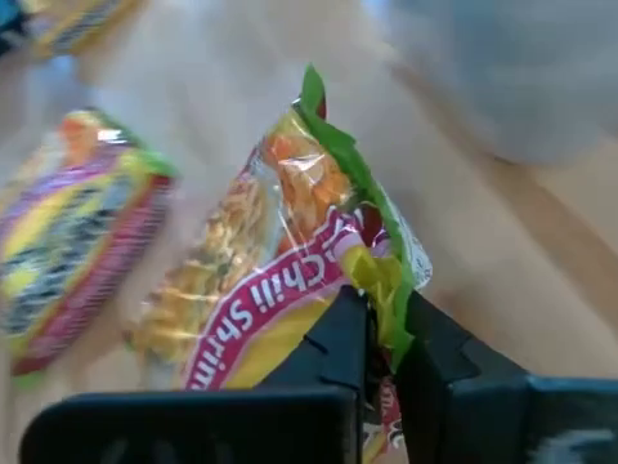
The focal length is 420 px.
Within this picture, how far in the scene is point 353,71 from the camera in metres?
0.213

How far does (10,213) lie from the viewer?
0.239 metres

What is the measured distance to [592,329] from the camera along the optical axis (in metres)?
0.119

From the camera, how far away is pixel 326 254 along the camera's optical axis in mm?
113

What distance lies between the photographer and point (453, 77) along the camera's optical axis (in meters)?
0.180

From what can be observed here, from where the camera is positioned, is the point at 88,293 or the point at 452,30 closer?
the point at 452,30

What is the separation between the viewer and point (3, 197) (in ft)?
0.819

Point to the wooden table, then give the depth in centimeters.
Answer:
(587, 245), 12.9 centimeters

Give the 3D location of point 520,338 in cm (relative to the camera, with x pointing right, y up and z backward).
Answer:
(6.7, -3.4, -12.8)

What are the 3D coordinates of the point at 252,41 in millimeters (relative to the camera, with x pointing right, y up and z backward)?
(-35, 121, -268)

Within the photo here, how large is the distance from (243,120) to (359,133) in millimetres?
77

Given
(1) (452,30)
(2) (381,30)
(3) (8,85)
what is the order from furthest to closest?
(3) (8,85) > (2) (381,30) > (1) (452,30)

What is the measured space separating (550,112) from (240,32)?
207mm

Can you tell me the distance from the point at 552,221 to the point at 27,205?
257 millimetres

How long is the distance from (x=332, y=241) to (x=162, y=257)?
140 millimetres

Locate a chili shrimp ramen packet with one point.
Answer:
[292, 276]

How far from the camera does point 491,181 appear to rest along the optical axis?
6.05 inches

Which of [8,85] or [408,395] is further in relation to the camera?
[8,85]

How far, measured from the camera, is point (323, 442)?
3.6 centimetres
